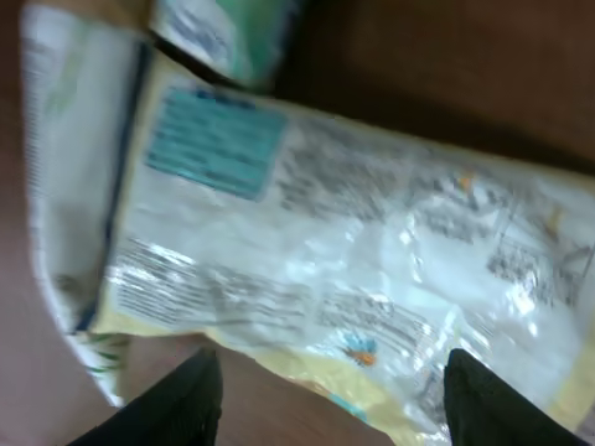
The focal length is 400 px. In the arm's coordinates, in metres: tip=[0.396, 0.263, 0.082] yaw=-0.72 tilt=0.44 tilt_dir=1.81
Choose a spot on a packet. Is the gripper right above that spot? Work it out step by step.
Packet: pixel (373, 249)
Where the gripper would land: (384, 294)
Gap right in the picture ≈ -0.004 m
Gap up in the picture ≈ 0.017 m
Picture right, in the arm's axes = (cos(yaw), sin(yaw)) = (cos(-0.72), sin(-0.72)) = (0.752, -0.659)
Picture up, in the arm's axes = (-sin(yaw), cos(yaw)) = (0.659, 0.752)
Move = gap right · picture right + gap up · picture up = -0.004 · (0.752, -0.659) + 0.017 · (0.659, 0.752) = (0.008, 0.015) m
Goal = tip + move = (0.396, 0.263) + (0.008, 0.015) = (0.404, 0.278) m
Distance to move = √(0.008² + 0.015²) = 0.017 m
Lined up (within 0.02 m)? 0.017 < 0.02, so yes
